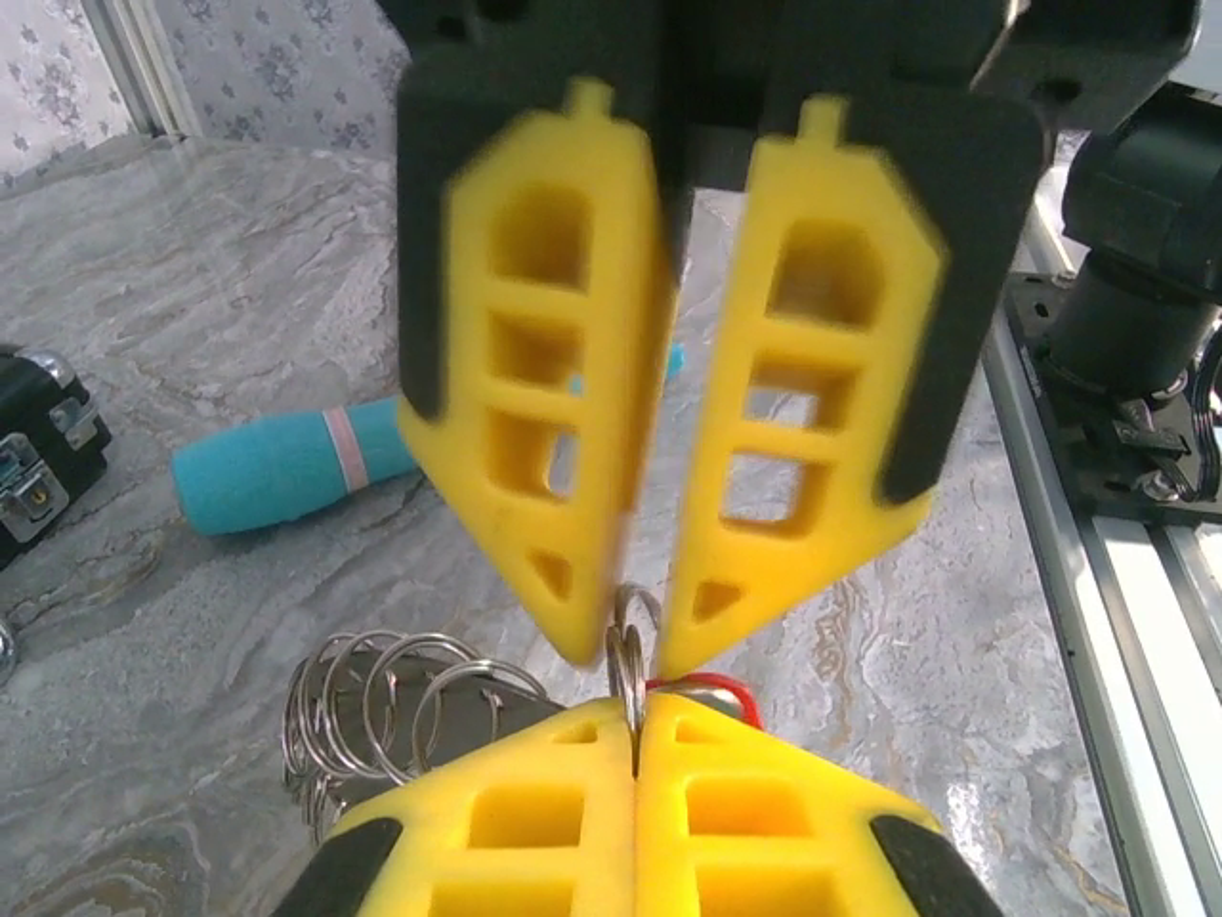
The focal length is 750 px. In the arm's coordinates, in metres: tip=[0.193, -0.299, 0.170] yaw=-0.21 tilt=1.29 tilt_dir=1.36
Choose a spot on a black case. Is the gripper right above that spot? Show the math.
Black case: at (52, 430)
Going straight down, the gripper lands: below the image
Offset right in the image: about -0.241 m
Offset up in the image: about 0.191 m
Image right, in the arm's axes = (cos(yaw), sin(yaw)) = (cos(-0.21), sin(-0.21)) = (0.978, -0.208)
Image up, in the arm's axes = (-sin(yaw), cos(yaw)) = (0.208, 0.978)
Move = offset right * image right + offset up * image up = -0.241 * (0.978, -0.208) + 0.191 * (0.208, 0.978) = (-0.196, 0.237) m
New position = tip + move = (0.193, -0.299) + (-0.196, 0.237) = (-0.003, -0.062) m
Distance to move = sqrt((-0.196)^2 + 0.237^2) = 0.308 m
Lined up (within 0.02 m)? 0.308 >= 0.02, so no
